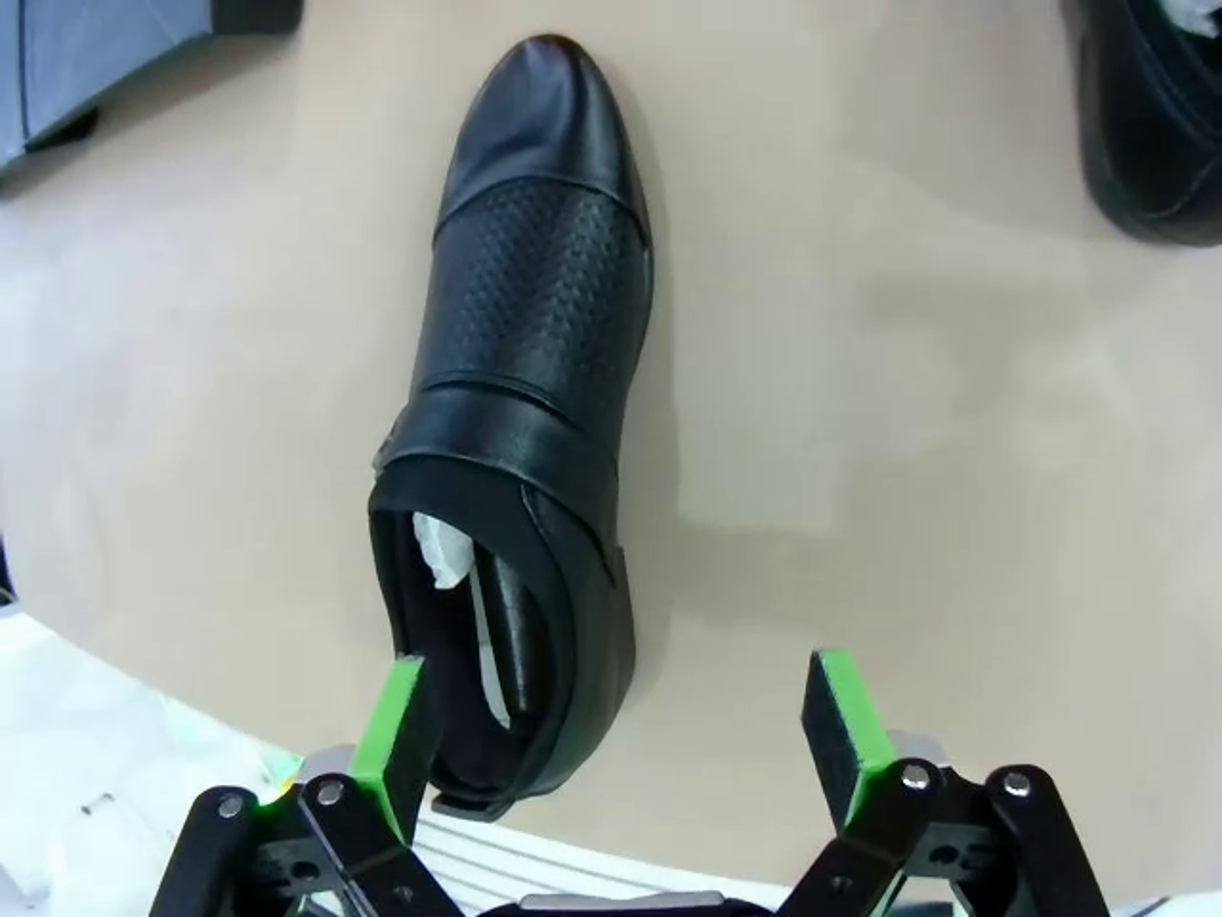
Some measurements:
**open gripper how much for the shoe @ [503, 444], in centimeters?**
About 6.9 centimeters across.

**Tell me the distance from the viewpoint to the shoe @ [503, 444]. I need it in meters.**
The depth is 0.193 meters.

